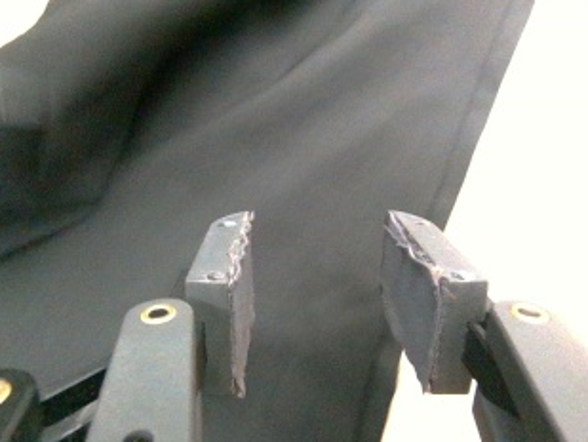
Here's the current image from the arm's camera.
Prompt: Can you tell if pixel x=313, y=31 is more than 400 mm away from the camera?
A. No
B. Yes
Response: A.

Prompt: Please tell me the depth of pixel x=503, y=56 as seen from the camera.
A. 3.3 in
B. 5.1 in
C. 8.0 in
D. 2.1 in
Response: C.

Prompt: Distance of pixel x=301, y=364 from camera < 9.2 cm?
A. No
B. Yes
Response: A.

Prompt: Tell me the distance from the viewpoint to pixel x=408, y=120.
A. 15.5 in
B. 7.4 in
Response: B.

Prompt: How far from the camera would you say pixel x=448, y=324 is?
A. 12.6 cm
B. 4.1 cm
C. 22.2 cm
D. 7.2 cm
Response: D.

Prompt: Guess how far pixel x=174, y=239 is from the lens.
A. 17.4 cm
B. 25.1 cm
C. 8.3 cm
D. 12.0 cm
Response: A.

